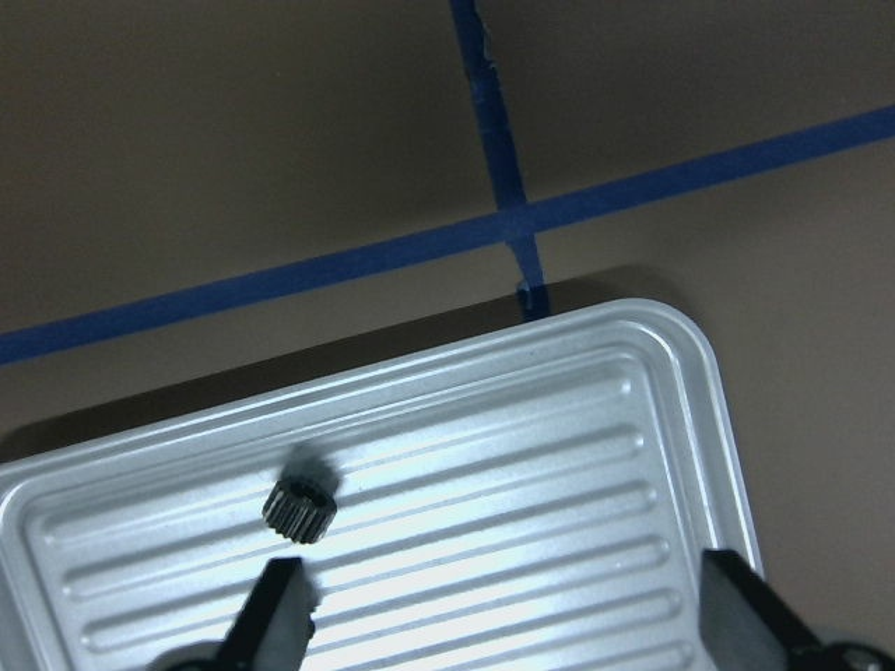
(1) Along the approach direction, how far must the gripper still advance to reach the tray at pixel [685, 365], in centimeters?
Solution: About 5.8cm
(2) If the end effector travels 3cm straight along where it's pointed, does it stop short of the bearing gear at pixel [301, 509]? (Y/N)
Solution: Y
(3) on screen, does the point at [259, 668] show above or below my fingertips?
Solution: Below
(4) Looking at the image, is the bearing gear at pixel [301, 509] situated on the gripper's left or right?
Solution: Left
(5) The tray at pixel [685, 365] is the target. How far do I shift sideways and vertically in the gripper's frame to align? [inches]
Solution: Right by 2.6in / up by 1.7in
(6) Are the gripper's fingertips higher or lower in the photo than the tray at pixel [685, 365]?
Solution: Lower
